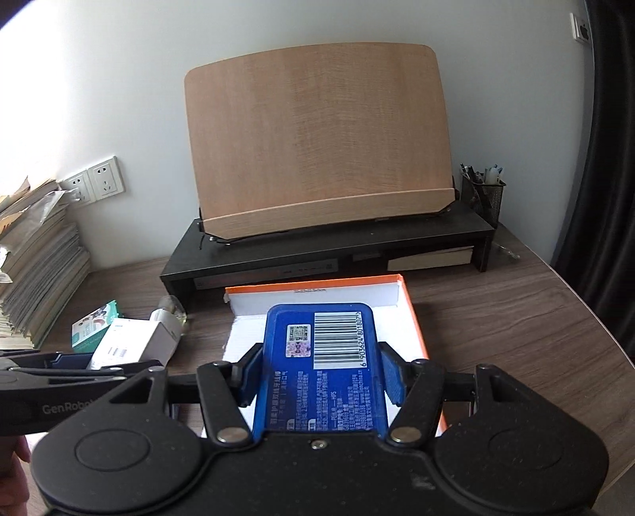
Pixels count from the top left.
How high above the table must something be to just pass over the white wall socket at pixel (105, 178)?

237 mm

